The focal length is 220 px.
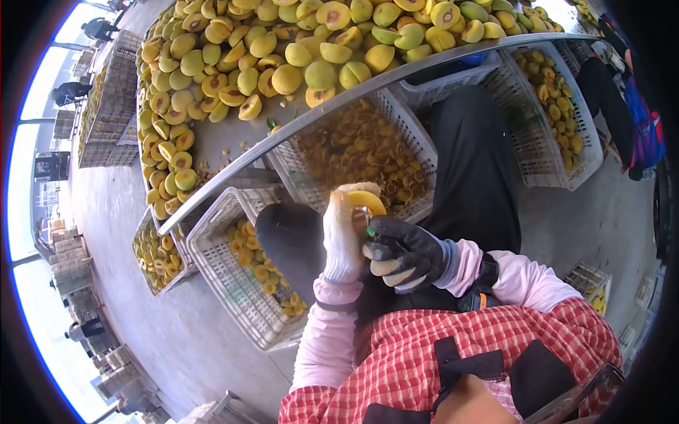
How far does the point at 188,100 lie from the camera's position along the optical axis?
37.2 cm

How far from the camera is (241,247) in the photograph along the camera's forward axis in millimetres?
827

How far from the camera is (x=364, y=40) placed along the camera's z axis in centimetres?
31.4

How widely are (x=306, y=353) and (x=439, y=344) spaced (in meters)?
0.21

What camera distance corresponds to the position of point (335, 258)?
28.9 cm

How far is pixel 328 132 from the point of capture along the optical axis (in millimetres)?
737

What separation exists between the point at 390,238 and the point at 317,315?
164 millimetres

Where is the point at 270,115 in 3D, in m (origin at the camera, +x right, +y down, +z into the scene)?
(-0.143, -0.193, 0.403)

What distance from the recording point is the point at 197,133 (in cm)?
44.9

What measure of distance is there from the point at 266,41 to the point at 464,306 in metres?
0.57

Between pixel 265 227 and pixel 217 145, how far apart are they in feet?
0.74

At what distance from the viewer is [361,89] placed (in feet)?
1.05

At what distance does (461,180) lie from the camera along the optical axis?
1.016 feet

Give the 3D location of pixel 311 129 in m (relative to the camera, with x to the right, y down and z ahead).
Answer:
(-0.106, -0.291, 0.746)

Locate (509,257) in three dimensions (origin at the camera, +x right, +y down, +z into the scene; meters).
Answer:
(0.262, 0.073, 0.257)

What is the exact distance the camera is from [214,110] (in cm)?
38.0
